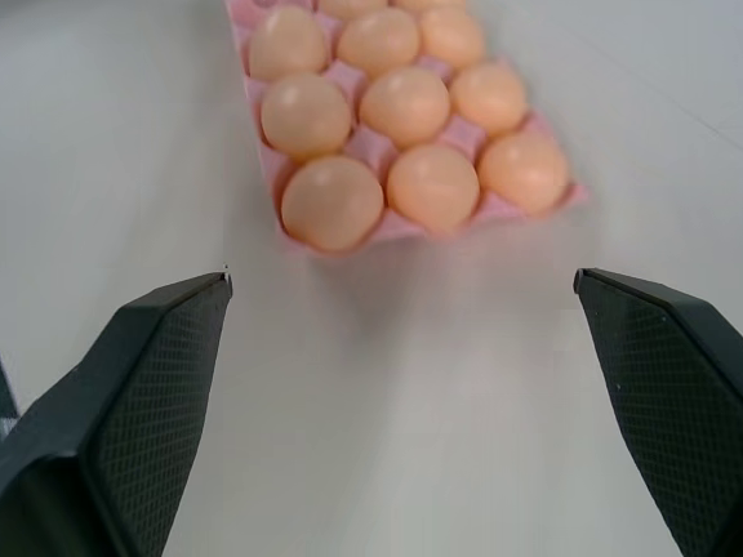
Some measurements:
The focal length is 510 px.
3.1 inches wide hole, the pale orange egg at 404,106 pass or not yep
